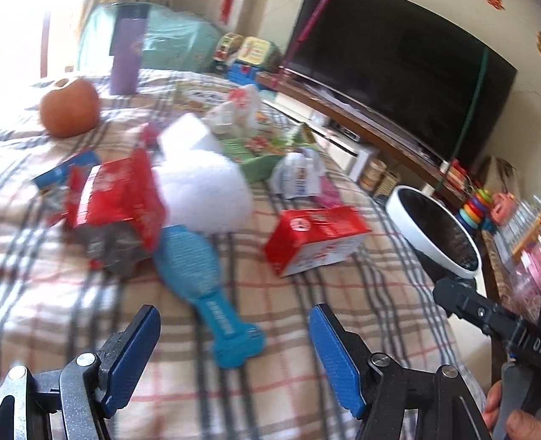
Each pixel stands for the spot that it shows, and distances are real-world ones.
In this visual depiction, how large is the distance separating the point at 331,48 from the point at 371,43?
0.249 meters

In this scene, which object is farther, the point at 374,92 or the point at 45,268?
the point at 374,92

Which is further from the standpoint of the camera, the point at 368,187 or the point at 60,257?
the point at 368,187

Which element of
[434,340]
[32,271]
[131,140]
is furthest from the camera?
[131,140]

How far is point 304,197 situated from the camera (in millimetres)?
304

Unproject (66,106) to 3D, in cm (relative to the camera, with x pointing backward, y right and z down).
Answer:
(-23.1, -24.7, -15.2)

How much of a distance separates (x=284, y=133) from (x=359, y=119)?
0.932 metres

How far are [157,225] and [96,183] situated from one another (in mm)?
48

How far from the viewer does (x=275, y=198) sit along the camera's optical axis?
0.285 metres

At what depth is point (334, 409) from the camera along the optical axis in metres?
0.135

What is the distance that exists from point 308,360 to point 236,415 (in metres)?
0.061

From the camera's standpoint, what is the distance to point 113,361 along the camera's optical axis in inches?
2.45

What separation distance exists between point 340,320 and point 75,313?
0.621 feet

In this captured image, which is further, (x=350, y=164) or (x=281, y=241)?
(x=350, y=164)

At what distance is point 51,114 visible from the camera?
0.729 feet

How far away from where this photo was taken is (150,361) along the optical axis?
0.122m

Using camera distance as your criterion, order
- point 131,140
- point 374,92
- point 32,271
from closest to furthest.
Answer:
point 32,271, point 131,140, point 374,92

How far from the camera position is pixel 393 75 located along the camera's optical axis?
3.656 ft

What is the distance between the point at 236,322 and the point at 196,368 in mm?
38

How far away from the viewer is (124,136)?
288mm

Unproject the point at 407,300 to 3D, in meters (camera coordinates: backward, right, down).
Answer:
(-0.239, 0.147, 0.080)

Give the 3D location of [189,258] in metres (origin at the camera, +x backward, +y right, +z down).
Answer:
(-0.165, -0.054, 0.025)

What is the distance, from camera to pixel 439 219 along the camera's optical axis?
0.447m
